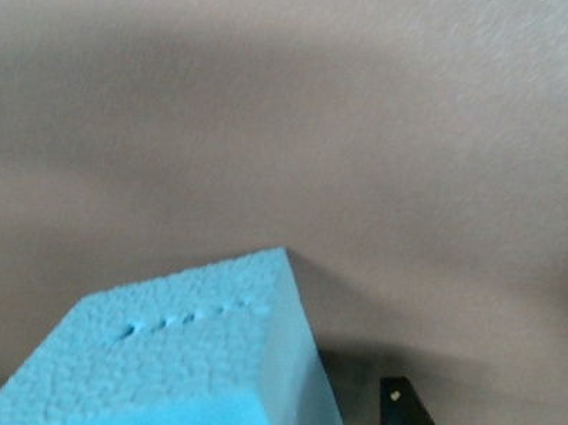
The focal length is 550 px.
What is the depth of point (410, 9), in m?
0.121
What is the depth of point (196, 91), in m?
0.132
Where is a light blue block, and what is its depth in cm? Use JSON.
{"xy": [161, 418], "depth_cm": 9.4}
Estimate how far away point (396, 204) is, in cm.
13.3
